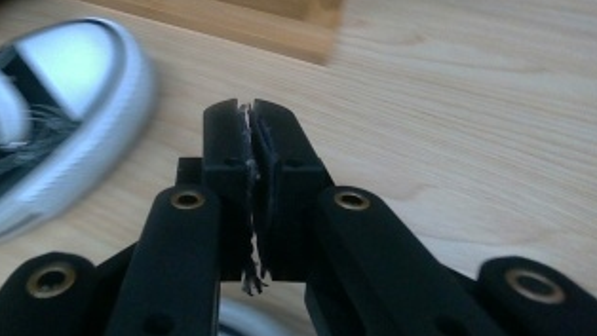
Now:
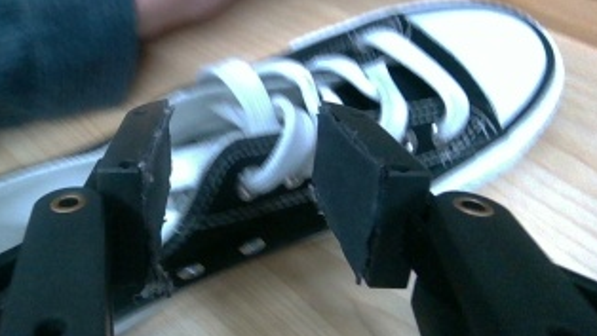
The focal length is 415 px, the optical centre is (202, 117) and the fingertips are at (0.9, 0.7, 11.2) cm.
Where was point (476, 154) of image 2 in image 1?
[56, 150]
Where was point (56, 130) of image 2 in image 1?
out of view
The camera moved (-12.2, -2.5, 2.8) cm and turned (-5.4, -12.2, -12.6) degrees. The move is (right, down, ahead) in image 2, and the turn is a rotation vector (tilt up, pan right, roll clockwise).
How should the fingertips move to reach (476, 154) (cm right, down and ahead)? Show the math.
In image 1: (56, 150)
Lens distortion: small
Without the rotation = (56, 150) rotated by (5.4, 12.2, 12.6) degrees = (150, 89)
Disparity in x = 150 - 476 = -326 px
Pixels from centre = 150 - 202 = -52 px
Depth = (focal length · move right - pixels from centre · move ahead) / disparity = (415 · (-12.2) - (-52) · 2.8) / (-326) = (-5063 - (-145.6)) / (-326) = -4917.4 / (-326) = 15.1 cm
Right of the camera = (x - centre x) · depth / focal length = (476 - 202) · 15.1 / 415 = 10.0 cm
Down from the camera = (y - centre y) · depth / focal length = (154 - 117) · 15.1 / 415 = 1.3 cm
From the fingertips = (right, down, depth) - fingertips = (10.0, 1.3, 15.1) - (0.9, 0.7, 11.2) = (9.1, 0.6, 3.9) cm
Between the fingers? no
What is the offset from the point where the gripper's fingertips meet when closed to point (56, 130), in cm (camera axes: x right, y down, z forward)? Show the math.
In image 1: out of view, so can't triangulate
Estimated depth ≈ 21.4 cm
Right of the camera = (x - centre x) · depth / focal length = (56 - 202) · 21.4 / 415 = -7.5 cm
Down from the camera = (y - centre y) · depth / focal length = (130 - 117) · 21.4 / 415 = 0.7 cm
From the fingertips = (right, down, depth) - fingertips = (-7.5, 0.7, 21.4) - (0.9, 0.7, 11.2) = (-8.4, 0.0, 10.2) cm
Between the fingers? no
